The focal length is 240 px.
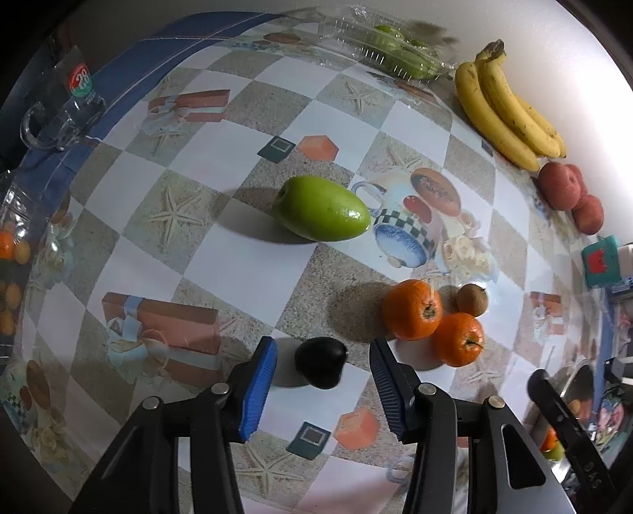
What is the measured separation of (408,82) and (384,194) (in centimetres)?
19.9

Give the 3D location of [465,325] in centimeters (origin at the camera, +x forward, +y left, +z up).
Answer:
(13.2, -9.2, -2.9)

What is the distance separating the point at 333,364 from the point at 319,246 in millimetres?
74

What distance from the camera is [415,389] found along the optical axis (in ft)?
0.247

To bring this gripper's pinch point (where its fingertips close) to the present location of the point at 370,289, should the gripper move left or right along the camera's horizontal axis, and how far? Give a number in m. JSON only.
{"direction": "right", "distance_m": 0.032}

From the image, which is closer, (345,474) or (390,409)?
(390,409)

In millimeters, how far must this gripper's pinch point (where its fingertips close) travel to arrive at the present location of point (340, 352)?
13

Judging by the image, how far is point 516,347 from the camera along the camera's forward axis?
168mm

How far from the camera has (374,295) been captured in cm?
15.4

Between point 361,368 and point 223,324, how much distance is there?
3.47 inches

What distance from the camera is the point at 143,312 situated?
0.126m

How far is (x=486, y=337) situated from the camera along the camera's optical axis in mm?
163

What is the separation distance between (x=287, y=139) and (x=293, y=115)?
0.030 metres

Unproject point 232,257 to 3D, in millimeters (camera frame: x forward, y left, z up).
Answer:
(143, 54, 13)

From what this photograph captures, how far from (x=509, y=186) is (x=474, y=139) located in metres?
0.068

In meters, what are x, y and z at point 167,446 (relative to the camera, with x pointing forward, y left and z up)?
(0.052, 0.049, -0.054)

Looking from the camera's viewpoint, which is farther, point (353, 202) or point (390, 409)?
point (353, 202)

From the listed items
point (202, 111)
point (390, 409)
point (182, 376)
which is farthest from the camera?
point (202, 111)

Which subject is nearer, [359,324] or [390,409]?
[390,409]

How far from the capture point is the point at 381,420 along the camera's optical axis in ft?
0.452

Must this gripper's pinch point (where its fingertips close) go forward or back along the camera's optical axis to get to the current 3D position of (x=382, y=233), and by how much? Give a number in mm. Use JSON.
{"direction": "forward", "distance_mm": 33}

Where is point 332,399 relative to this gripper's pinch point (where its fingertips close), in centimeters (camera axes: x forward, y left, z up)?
(0.6, -0.8, -4.0)

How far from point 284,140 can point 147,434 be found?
0.643 ft

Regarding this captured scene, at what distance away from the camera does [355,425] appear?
134 mm

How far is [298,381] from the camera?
0.135m

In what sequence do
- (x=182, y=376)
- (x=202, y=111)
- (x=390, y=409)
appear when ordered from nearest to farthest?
1. (x=390, y=409)
2. (x=182, y=376)
3. (x=202, y=111)

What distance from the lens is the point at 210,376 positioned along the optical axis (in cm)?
12.6
